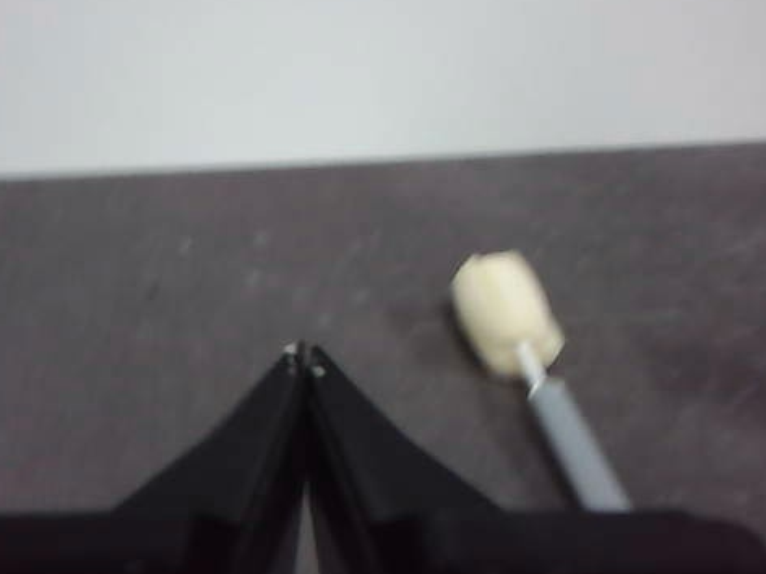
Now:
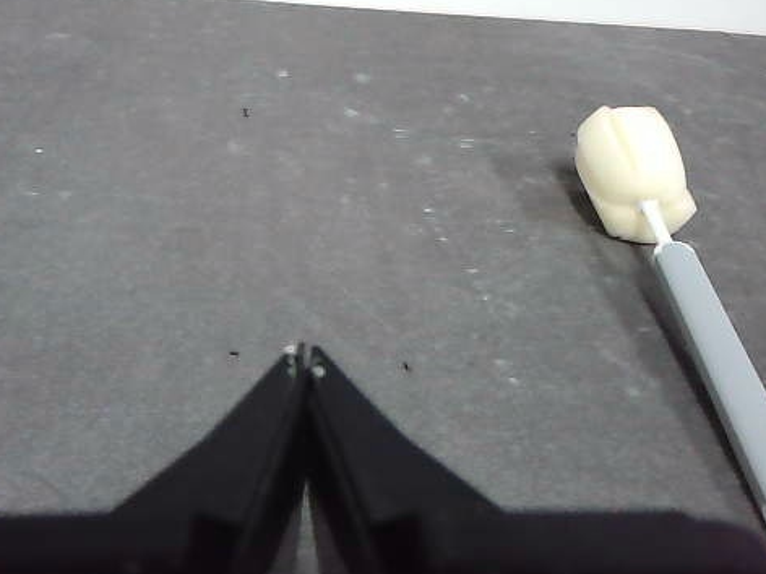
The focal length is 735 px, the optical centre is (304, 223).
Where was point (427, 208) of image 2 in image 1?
hidden
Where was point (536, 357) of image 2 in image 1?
hidden
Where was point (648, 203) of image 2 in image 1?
[521, 345]
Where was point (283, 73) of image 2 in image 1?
[185, 245]
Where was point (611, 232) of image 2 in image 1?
[492, 377]
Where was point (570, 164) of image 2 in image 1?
[452, 310]
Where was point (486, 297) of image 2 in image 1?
hidden
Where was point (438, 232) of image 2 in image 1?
hidden
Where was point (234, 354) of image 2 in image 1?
hidden
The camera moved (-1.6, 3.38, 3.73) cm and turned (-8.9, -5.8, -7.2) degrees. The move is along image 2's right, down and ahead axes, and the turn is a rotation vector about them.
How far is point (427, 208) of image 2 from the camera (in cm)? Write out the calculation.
In image 1: hidden, so can't triangulate
Estimated depth ≈ 42.5 cm
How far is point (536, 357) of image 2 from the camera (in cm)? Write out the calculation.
In image 1: hidden, so can't triangulate
Estimated depth ≈ 32.3 cm
